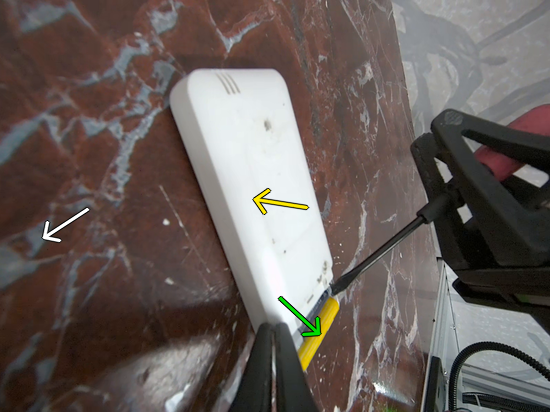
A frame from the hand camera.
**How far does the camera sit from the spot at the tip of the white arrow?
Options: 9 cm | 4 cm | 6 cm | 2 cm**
6 cm

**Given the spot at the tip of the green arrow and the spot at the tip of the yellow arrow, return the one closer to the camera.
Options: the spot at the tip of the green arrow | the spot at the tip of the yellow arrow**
the spot at the tip of the yellow arrow

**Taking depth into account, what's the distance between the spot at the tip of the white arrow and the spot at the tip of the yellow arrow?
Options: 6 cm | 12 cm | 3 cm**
6 cm

